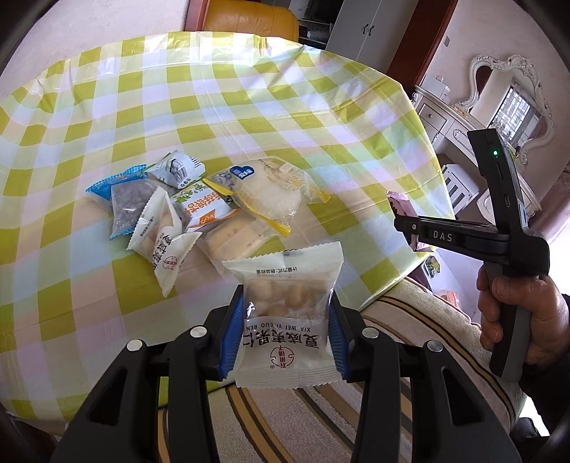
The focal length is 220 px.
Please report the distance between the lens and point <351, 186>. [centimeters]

about 31.9 centimeters

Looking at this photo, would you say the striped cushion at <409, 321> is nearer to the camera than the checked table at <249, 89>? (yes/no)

yes

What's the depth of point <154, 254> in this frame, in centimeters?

about 15.0 centimeters

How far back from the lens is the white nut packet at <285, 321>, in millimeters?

about 103 millimeters

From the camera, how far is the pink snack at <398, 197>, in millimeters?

about 242 millimeters

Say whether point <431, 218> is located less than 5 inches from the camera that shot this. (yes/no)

no

